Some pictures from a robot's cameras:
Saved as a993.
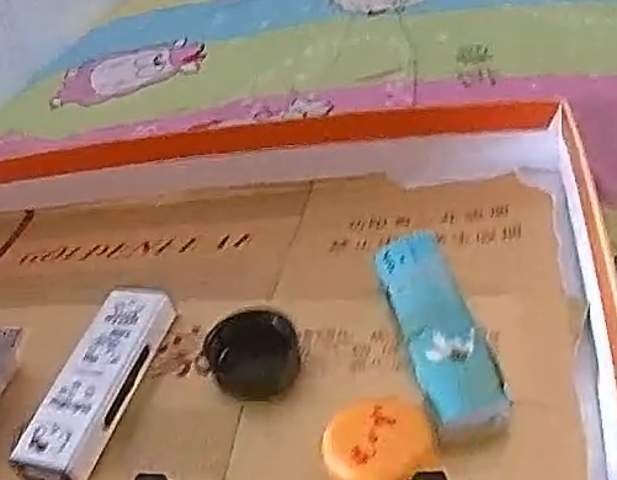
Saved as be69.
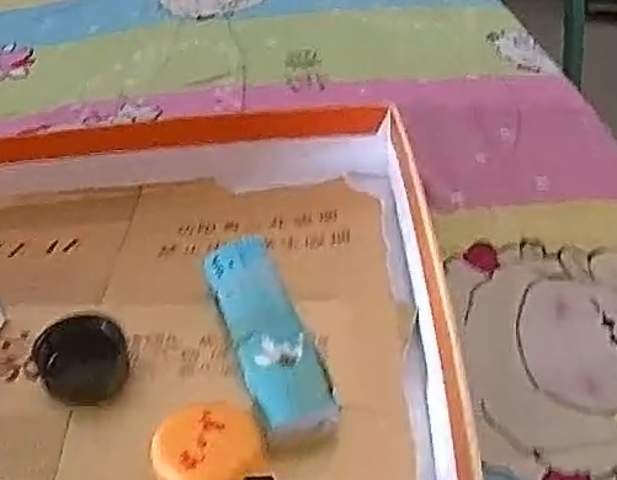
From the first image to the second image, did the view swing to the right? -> yes
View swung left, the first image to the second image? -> no
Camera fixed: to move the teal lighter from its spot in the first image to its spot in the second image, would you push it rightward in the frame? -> no
